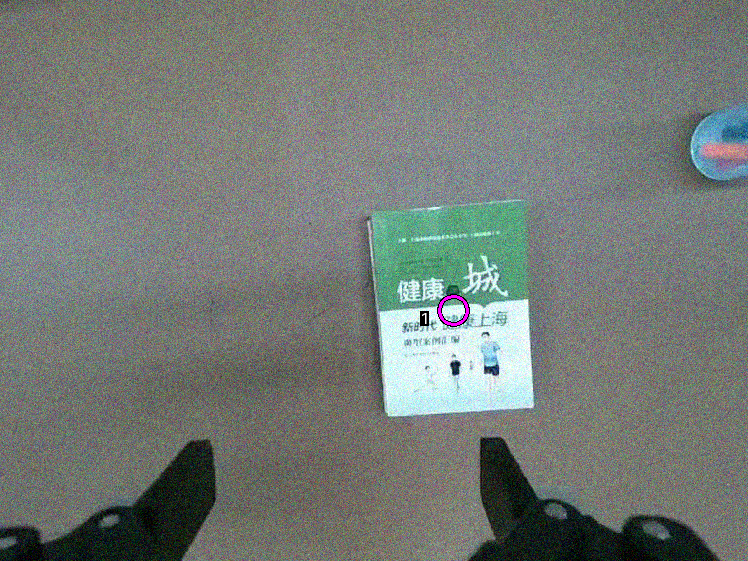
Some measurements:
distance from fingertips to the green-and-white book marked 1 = 37.6 cm
